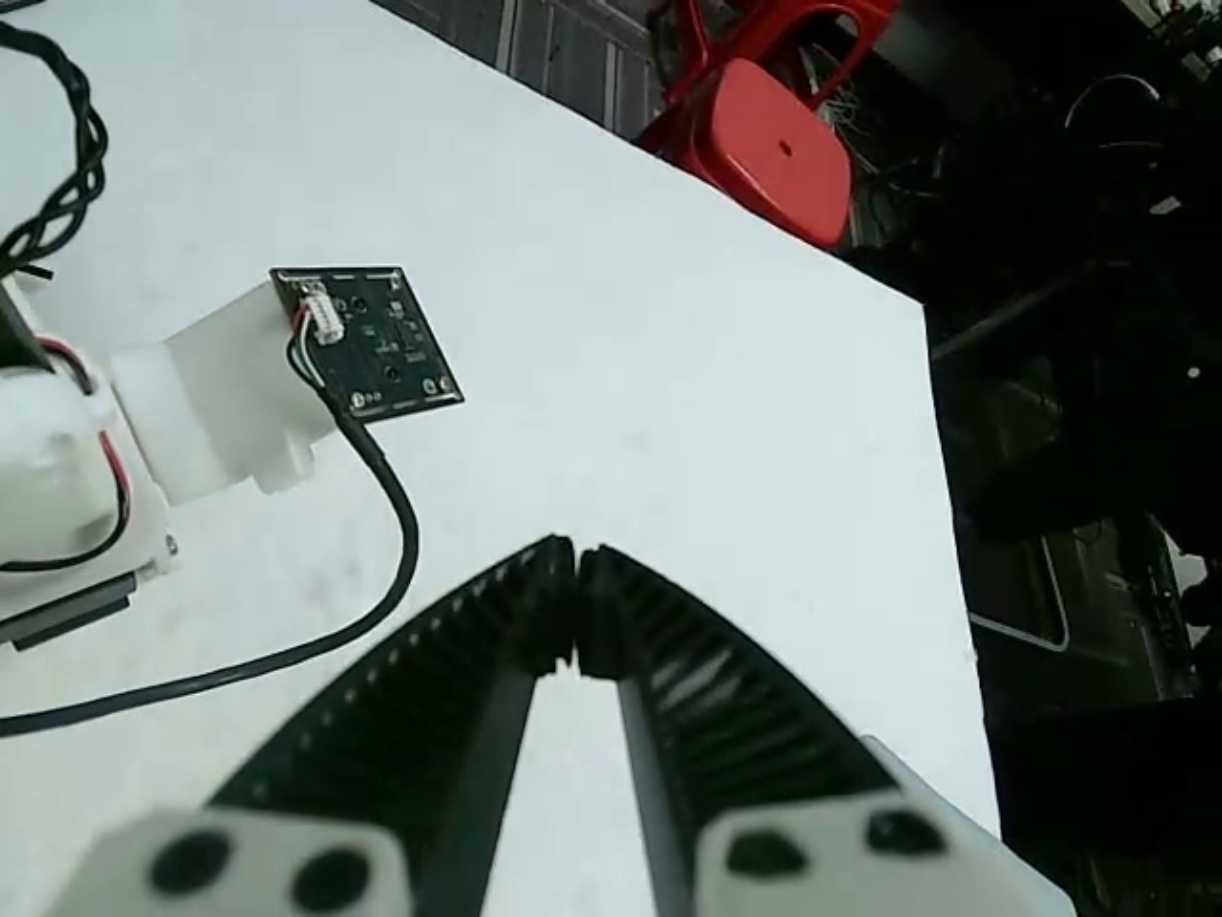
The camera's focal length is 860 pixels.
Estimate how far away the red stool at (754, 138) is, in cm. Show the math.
True size ~ 28.8 cm
Endpoints: (690, 99), (848, 196)
Apparent size = sqrt((848 - 690)**2 + (196 - 99)**2) = 185 px
Distance from the camera = focal length * true size / apparent size = 860 * 28.8 / 185 = 133.9 cm
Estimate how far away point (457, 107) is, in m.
0.472
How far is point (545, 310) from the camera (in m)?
0.450
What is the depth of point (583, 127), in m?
0.523
